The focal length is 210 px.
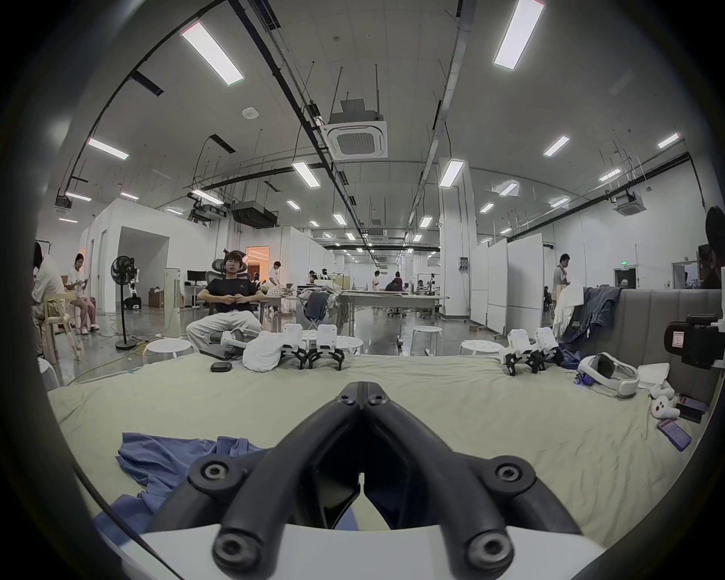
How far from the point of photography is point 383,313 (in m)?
6.974

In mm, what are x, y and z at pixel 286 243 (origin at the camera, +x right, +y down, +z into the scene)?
(-2636, -1605, 6898)

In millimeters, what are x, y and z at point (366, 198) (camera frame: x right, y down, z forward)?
(123, -3479, 7621)

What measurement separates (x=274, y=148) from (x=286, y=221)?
9.661 feet

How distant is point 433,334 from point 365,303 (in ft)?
2.819

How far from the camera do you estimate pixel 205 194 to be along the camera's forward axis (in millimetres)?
4542

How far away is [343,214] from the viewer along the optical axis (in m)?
7.840

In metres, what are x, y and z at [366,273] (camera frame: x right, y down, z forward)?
(0.132, -0.605, 7.699)

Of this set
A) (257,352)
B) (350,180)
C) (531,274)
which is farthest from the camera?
(350,180)

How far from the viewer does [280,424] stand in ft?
1.387

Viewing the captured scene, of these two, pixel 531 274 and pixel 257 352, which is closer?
pixel 257 352

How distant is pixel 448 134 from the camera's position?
4.209 meters

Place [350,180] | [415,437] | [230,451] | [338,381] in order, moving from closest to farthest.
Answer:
[415,437], [230,451], [338,381], [350,180]

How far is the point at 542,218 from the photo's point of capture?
6.077m

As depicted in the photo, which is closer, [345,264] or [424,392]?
[424,392]

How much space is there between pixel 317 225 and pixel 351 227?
1.335 meters

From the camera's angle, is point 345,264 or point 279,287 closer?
point 279,287

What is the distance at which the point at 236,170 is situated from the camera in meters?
5.752

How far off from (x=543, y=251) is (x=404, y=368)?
10.691 ft

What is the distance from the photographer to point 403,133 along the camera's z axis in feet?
15.263

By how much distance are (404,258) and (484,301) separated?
11.894ft

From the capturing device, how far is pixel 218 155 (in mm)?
4940

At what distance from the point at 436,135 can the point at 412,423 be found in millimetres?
5290
